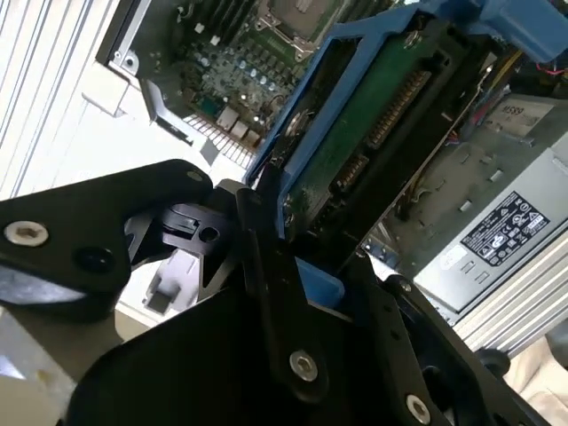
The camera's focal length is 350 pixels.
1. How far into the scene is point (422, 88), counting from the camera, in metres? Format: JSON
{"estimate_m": 0.098}
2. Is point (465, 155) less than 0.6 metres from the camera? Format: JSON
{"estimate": true}
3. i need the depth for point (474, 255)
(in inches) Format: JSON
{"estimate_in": 13.1}
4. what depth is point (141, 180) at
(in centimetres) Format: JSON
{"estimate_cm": 9.1}
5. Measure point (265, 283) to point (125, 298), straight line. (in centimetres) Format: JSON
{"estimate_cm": 57.6}
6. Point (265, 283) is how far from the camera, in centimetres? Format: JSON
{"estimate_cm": 7.8}
